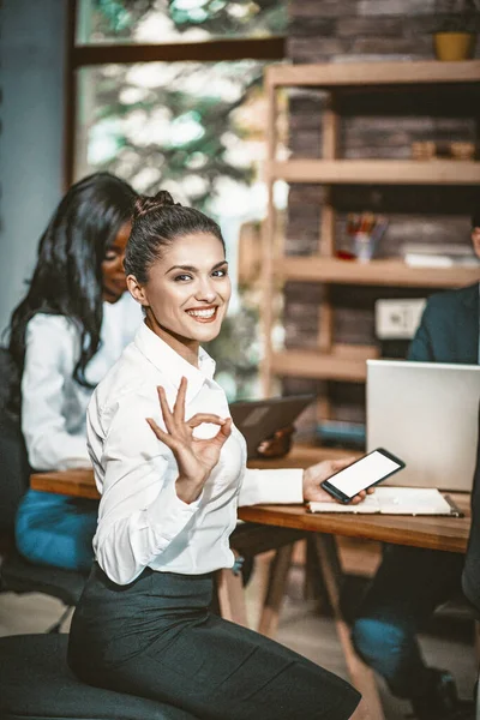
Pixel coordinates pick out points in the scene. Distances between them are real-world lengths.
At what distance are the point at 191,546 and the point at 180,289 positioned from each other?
454 mm

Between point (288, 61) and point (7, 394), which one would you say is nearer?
point (7, 394)

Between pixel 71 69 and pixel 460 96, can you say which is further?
pixel 71 69

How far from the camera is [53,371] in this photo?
2.90 metres

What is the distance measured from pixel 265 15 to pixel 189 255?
3363mm

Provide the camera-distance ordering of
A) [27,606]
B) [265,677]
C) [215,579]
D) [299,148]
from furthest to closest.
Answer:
[299,148]
[27,606]
[215,579]
[265,677]

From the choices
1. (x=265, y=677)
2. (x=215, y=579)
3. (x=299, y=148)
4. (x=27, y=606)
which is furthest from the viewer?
(x=299, y=148)

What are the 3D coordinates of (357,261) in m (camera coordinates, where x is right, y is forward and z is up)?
(0.48, 4.32, 0.41)

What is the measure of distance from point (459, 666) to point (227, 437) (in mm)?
2091

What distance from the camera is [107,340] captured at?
10.3 feet

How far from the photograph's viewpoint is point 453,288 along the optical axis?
13.8 ft

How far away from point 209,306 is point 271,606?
1.37m

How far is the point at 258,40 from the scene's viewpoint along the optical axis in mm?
4934

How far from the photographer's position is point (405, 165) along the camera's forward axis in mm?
4148

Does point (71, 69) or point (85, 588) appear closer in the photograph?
point (85, 588)

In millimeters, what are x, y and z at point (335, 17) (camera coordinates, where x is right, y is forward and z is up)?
(418, 4586, 1502)

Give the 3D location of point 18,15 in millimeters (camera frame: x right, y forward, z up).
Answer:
(-1122, 5301, 1748)

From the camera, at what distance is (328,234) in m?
4.62

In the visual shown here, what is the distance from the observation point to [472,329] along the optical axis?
3.20 m

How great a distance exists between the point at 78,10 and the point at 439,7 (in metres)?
1.91

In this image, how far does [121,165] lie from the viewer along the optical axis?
532 centimetres

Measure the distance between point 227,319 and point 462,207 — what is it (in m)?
1.27

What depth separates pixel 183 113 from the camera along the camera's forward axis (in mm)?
5188
